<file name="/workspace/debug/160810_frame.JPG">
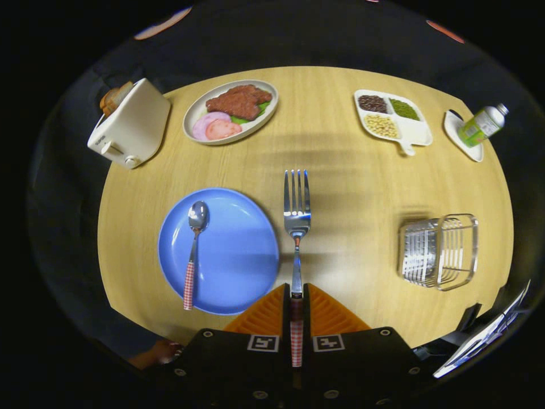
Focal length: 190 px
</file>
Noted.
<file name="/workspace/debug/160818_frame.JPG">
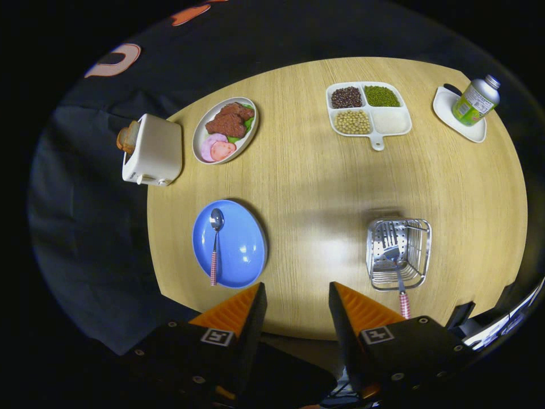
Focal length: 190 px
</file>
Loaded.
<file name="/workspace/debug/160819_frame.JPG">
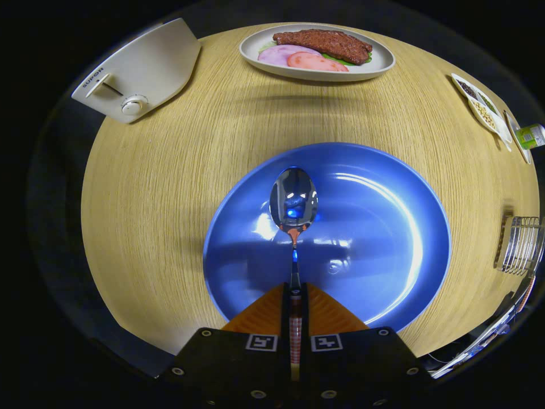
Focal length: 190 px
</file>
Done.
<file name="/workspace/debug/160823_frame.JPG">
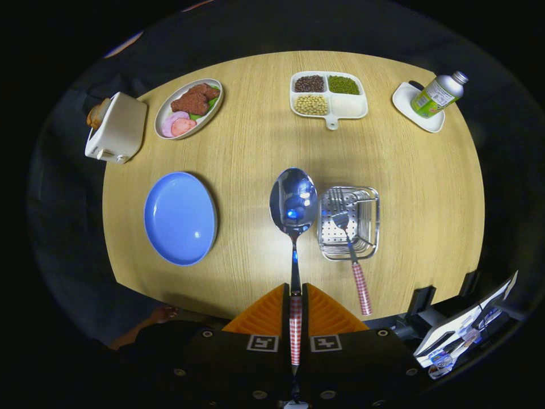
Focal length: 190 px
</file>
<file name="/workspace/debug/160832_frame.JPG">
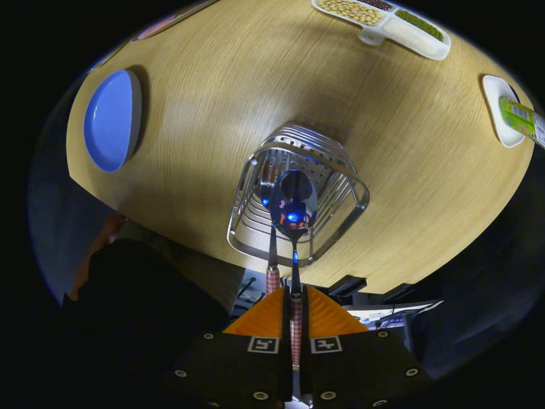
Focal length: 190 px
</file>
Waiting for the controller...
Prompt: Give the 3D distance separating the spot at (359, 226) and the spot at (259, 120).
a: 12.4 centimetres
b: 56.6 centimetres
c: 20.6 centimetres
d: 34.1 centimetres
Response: c: 20.6 centimetres

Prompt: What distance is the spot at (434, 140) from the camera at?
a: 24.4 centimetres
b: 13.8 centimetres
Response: b: 13.8 centimetres

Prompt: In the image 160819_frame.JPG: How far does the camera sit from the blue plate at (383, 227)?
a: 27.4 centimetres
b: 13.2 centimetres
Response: b: 13.2 centimetres

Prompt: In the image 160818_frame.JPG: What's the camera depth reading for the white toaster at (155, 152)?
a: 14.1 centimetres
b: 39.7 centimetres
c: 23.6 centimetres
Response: b: 39.7 centimetres

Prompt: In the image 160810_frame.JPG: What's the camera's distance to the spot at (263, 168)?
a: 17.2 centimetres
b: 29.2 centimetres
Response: b: 29.2 centimetres

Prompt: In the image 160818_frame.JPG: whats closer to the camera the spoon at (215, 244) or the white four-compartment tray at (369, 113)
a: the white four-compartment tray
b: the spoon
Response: a: the white four-compartment tray

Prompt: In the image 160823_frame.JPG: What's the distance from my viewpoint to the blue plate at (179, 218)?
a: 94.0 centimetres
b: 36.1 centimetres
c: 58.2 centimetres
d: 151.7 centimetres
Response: b: 36.1 centimetres

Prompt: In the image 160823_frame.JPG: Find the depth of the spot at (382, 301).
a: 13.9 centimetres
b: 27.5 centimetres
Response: b: 27.5 centimetres

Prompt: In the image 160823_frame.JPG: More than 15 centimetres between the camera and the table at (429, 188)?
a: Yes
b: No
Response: a: Yes

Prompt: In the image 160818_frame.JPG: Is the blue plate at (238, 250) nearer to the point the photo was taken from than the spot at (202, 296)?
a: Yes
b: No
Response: a: Yes

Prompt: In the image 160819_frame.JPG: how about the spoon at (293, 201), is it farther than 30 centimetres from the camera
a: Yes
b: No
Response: b: No

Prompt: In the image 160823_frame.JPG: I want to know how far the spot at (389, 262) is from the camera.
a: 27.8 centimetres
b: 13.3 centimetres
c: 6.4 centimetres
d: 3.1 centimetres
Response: a: 27.8 centimetres

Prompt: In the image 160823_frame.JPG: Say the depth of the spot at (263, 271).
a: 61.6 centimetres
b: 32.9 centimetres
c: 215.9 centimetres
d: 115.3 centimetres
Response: b: 32.9 centimetres

